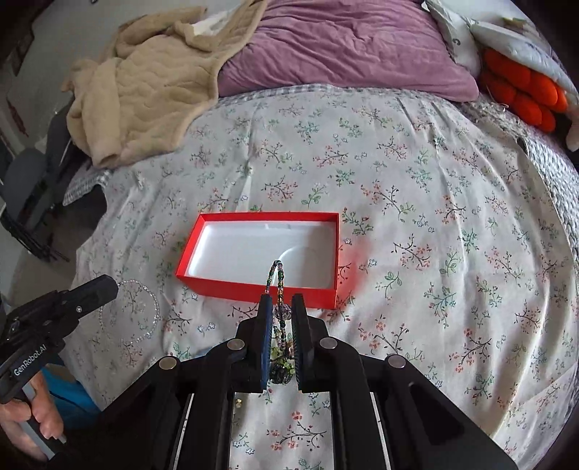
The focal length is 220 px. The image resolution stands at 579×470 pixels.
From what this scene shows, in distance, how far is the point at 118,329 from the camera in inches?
10.68

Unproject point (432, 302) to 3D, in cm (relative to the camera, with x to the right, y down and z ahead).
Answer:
(17.3, 6.7, 21.1)

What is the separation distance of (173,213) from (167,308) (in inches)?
7.11

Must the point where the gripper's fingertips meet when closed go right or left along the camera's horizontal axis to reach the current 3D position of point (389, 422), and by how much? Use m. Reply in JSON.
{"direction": "right", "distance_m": 0.030}

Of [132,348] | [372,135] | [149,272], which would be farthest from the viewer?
[372,135]

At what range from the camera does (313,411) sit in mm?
183

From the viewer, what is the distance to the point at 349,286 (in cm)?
24.5

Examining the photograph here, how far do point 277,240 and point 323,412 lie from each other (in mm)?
202

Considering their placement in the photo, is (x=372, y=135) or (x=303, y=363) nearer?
(x=303, y=363)

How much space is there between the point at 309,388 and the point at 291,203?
0.284 metres

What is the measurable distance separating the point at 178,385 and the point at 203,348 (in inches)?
8.30

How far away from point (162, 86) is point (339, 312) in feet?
2.527

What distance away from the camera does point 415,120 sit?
0.331m

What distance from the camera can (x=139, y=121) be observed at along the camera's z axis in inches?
20.84

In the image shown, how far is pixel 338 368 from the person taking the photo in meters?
0.064

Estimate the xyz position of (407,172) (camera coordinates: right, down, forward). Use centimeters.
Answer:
(19.9, -11.6, 30.5)

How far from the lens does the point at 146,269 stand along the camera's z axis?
321 millimetres

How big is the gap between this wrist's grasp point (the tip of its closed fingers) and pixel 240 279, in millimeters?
124

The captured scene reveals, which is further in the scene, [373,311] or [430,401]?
[373,311]

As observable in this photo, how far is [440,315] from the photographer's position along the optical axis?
19.9 cm

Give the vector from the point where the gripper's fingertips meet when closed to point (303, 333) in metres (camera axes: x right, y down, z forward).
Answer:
(0.007, -0.001, -0.045)

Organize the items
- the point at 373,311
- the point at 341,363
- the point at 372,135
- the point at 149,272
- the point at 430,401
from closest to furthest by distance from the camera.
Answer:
the point at 430,401 < the point at 341,363 < the point at 373,311 < the point at 149,272 < the point at 372,135

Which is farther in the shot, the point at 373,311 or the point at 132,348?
the point at 132,348

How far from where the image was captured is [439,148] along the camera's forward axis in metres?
0.303

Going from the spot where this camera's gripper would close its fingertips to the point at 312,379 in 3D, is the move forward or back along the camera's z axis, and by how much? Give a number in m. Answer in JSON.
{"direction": "back", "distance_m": 0.063}

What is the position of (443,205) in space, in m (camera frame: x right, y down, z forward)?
(0.238, -0.058, 0.266)

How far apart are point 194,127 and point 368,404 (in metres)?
0.597
